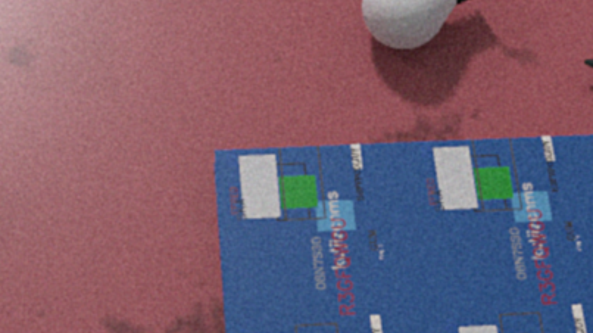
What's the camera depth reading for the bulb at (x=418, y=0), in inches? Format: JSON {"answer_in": 23.4}
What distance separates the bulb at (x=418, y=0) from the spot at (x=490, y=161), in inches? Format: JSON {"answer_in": 2.4}
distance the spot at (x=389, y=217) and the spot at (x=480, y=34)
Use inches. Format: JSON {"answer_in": 3.5}
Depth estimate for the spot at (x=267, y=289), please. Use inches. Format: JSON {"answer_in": 21.9}
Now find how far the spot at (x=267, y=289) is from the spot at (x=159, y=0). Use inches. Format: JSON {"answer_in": 4.9}
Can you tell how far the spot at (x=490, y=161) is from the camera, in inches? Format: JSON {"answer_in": 23.1}
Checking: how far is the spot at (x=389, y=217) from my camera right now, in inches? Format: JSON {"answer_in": 22.5}
